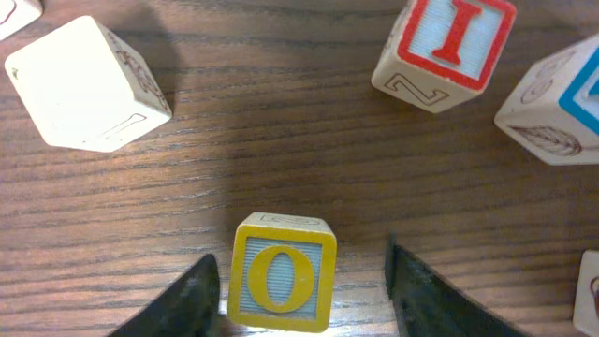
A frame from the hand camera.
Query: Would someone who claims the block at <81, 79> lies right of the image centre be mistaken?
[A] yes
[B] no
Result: A
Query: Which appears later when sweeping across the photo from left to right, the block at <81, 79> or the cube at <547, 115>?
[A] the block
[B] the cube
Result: B
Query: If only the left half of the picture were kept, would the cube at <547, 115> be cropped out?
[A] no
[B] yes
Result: B
